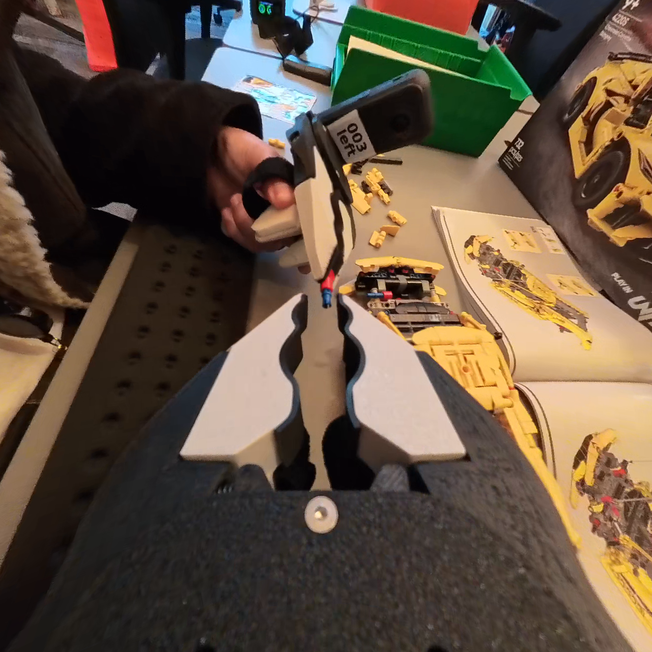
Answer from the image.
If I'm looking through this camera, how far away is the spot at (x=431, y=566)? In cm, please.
around 4.3 centimetres
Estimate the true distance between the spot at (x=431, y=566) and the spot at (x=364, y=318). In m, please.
around 0.081 metres
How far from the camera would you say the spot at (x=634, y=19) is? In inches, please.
around 12.7 inches
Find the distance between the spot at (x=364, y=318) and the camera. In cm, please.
around 11.3 centimetres
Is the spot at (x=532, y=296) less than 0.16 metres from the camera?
no
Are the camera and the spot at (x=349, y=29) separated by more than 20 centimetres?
yes
